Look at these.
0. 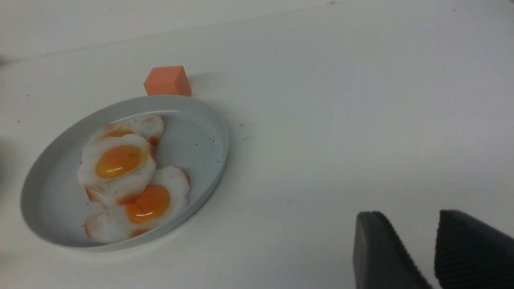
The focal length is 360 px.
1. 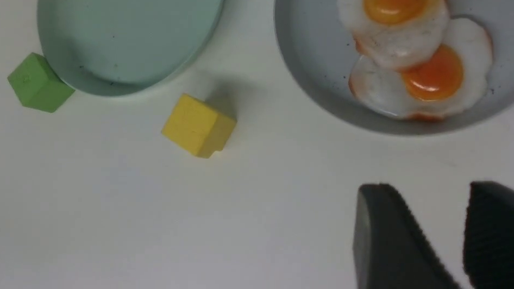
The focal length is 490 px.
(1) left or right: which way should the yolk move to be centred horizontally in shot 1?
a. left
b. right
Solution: a
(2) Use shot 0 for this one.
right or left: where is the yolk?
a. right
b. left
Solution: b
